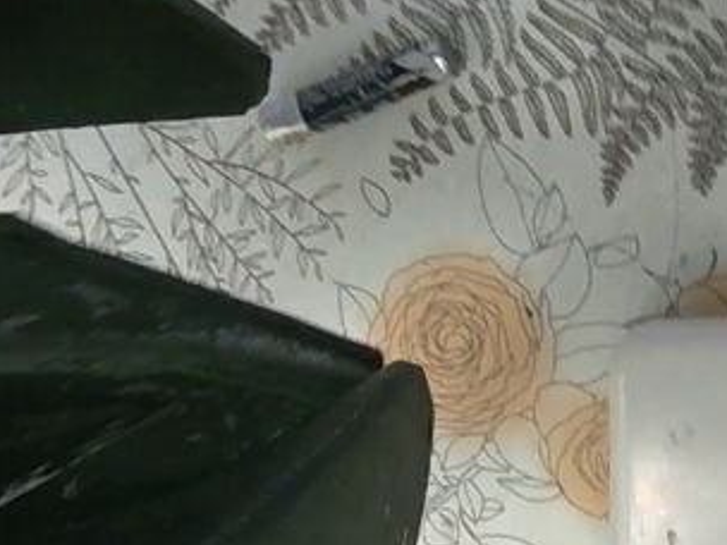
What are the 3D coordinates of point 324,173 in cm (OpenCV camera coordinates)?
(-0.7, -2.1, 23.0)

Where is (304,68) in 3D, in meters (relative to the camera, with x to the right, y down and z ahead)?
(-0.011, -0.043, 0.228)

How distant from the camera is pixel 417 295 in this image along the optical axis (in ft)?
0.740

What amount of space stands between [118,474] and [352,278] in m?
0.103

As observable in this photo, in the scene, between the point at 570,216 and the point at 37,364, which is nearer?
the point at 37,364

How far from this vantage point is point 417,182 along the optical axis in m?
0.222

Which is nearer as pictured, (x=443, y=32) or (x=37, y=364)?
(x=37, y=364)

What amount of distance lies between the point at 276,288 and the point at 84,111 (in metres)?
0.065

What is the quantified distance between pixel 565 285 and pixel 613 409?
0.098 ft

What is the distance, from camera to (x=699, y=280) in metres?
0.202

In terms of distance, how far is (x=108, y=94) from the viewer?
18.6cm

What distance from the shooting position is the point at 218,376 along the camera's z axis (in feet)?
0.425

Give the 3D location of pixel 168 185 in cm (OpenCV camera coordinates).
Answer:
(-4.1, -1.9, 24.4)

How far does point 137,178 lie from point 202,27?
0.233 ft

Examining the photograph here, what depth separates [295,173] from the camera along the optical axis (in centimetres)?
23.2

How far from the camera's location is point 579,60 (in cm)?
20.5

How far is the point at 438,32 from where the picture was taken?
0.216 m

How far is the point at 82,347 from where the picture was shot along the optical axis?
0.115 metres

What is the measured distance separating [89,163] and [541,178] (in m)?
0.103

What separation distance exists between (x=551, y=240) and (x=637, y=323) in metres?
0.025
